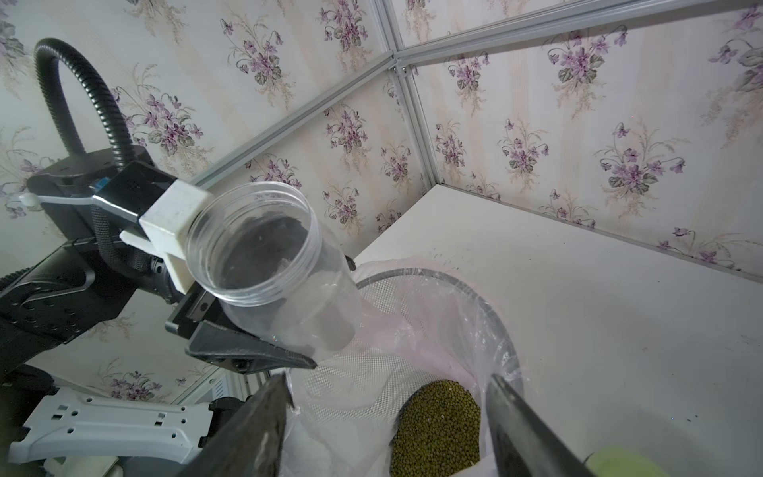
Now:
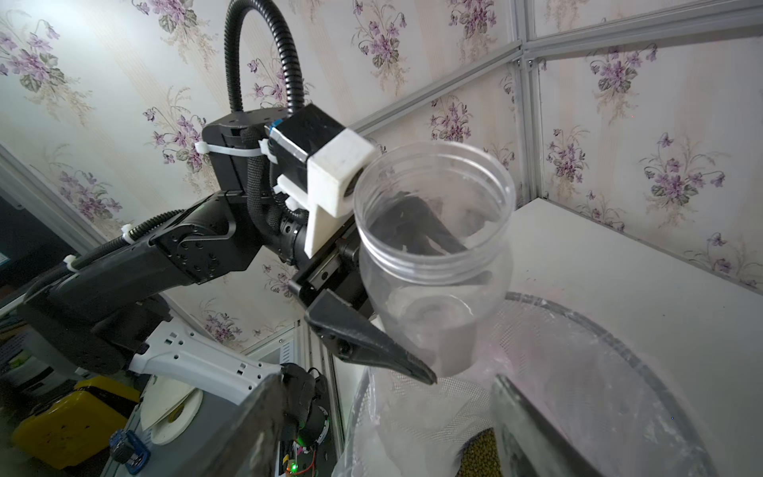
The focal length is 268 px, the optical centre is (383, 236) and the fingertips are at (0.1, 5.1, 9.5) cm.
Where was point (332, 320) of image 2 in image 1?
[214, 347]
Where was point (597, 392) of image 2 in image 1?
[463, 327]
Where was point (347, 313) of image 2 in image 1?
[226, 337]
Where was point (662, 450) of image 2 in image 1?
[489, 349]
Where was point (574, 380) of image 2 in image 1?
[455, 325]
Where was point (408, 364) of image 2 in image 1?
[290, 360]
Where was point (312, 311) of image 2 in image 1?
[192, 344]
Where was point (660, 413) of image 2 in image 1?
[487, 327]
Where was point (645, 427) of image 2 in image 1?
[481, 340]
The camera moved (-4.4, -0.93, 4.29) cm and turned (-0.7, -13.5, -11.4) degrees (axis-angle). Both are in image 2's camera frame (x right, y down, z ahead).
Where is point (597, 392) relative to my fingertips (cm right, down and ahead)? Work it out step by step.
Same point in image 1: (463, 327)
Lens distortion: small
Corrected for the turn = (463, 327) rotated by (0.7, 13.5, 11.4) degrees = (515, 354)
Parallax in x = 515 - 597 = -82 px
Pixels from centre = 515 - 383 = 132 px
Depth = (focal length · move right - pixels from centre · move ahead) / parallax = (268 · (-4.4) - 132 · 4.29) / (-82) = (-1179.2 - 566.28) / (-82) = -1745.48 / (-82) = 21.3 cm
Right of the camera ≈ 17.0 cm
Down from the camera ≈ 11.6 cm
Offset = (right, down, depth) - fingertips = (17.0, 11.6, 21.3) - (0.1, 5.1, 9.5) = (16.9, 6.5, 11.8) cm
Between the fingers? no
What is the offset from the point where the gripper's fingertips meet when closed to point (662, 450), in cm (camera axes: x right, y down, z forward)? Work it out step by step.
Same point in image 1: (489, 349)
Lens distortion: small
Corrected for the turn = (489, 349) rotated by (0.7, 13.5, 11.4) degrees = (541, 386)
Parallax in x = 541 - 662 = -121 px
Pixels from centre = 541 - 383 = 158 px
Depth = (focal length · move right - pixels from centre · move ahead) / parallax = (268 · (-4.4) - 158 · 4.29) / (-121) = (-1179.2 - 677.82) / (-121) = -1857.02 / (-121) = 15.3 cm
Right of the camera ≈ 16.0 cm
Down from the camera ≈ 11.4 cm
Offset = (right, down, depth) - fingertips = (16.0, 11.4, 15.3) - (0.1, 5.1, 9.5) = (15.9, 6.3, 5.8) cm
Between the fingers? no
